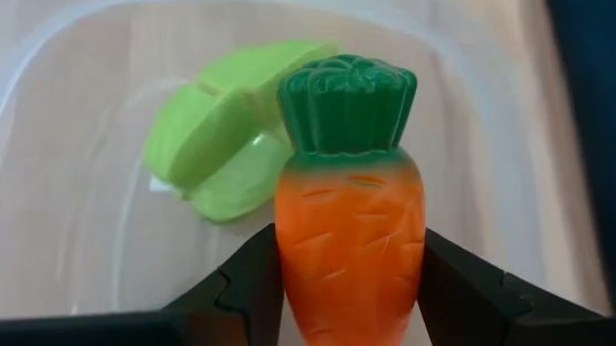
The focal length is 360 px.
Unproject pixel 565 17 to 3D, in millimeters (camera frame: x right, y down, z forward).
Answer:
(123, -75, 169)

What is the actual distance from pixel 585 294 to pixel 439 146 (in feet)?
0.280

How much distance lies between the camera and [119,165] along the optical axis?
148 mm

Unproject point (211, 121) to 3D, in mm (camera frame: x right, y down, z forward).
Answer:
(-28, -15, 107)

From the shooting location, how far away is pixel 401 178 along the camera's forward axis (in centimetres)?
7.6

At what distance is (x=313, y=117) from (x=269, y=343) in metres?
0.048

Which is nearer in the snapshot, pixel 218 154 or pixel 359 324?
pixel 359 324

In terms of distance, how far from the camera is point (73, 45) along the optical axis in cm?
16.1

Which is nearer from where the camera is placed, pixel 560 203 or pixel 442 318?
pixel 442 318

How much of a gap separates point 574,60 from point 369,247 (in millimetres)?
158

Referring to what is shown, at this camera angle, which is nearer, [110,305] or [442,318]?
[442,318]

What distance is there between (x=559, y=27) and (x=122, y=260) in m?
0.221

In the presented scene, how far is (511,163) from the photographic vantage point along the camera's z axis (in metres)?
0.156

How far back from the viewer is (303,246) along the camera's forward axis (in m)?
0.077

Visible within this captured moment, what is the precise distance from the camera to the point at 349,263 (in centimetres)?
7.5

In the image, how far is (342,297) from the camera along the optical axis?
78 mm

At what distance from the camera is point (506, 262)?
0.144m
